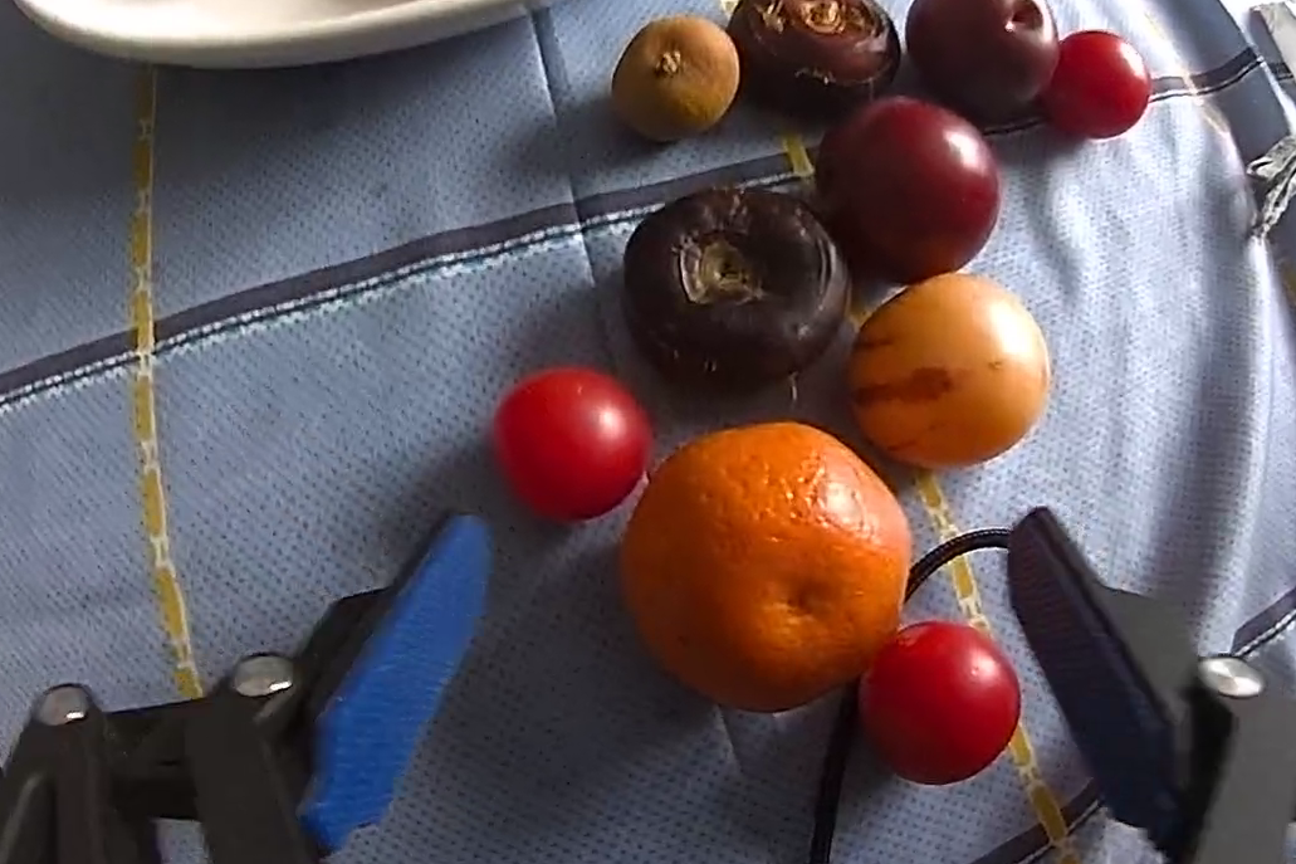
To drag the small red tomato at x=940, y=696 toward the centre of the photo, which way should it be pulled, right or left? left
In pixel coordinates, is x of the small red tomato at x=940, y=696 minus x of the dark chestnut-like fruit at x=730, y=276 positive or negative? positive
